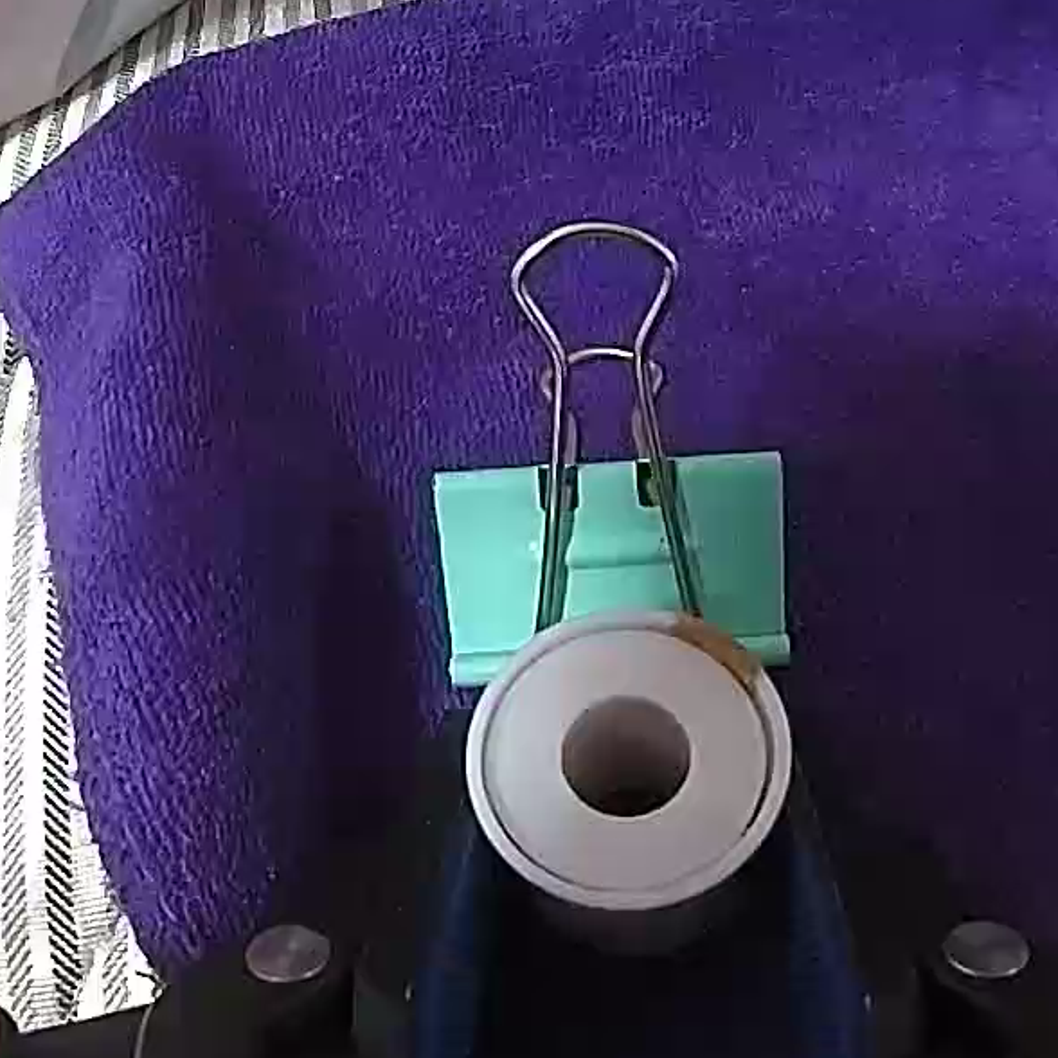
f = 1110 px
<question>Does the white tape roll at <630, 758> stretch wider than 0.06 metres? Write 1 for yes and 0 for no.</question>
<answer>0</answer>
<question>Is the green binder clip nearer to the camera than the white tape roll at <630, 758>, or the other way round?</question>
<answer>the white tape roll</answer>
